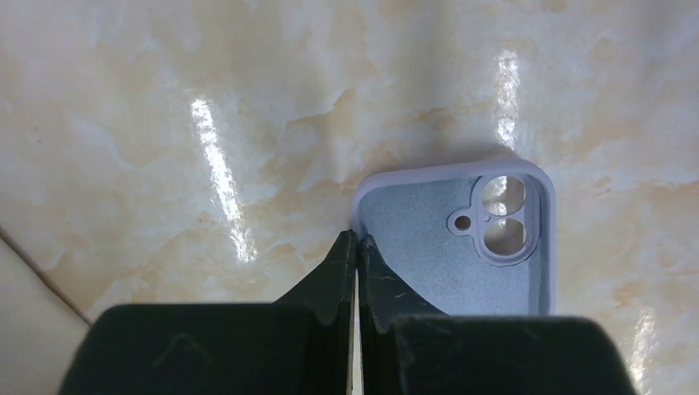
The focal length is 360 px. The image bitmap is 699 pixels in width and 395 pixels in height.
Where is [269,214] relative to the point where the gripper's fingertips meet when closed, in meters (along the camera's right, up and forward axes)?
(-0.037, 0.012, 0.003)

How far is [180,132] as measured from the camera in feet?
0.46

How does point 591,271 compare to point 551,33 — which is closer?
point 551,33

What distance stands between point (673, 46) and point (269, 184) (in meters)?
0.16

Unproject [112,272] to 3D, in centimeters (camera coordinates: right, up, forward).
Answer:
(-11.4, -3.5, 16.5)

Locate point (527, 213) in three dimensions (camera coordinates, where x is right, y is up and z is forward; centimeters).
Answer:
(7.1, -0.7, 14.6)

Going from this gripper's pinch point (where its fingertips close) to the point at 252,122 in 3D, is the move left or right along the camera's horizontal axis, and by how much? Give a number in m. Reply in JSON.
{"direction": "left", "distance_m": 0.040}

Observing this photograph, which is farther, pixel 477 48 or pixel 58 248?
pixel 58 248

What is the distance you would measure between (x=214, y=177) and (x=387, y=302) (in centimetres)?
9.9

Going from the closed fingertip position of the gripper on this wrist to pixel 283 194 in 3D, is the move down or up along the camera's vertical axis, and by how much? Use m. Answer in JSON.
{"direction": "up", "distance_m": 0.021}

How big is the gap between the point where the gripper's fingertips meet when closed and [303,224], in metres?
0.02

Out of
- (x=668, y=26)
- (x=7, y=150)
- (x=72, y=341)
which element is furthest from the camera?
(x=72, y=341)

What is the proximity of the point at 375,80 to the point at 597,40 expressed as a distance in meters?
0.08

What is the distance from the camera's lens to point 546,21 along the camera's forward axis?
122 millimetres

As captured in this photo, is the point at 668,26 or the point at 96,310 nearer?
the point at 668,26

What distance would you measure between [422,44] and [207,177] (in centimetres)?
9.9

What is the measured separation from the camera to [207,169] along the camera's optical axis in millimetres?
145

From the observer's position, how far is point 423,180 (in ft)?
0.46

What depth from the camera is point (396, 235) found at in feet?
0.50

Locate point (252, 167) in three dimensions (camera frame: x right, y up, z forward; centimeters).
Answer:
(-4.2, 1.2, 14.4)

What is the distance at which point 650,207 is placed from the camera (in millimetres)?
146

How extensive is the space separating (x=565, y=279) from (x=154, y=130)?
187 millimetres

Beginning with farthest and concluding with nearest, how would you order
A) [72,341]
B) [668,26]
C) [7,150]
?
1. [72,341]
2. [7,150]
3. [668,26]

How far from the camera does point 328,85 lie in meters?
0.13

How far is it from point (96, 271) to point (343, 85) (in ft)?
0.47

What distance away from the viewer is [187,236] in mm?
157

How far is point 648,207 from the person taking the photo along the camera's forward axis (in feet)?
0.48
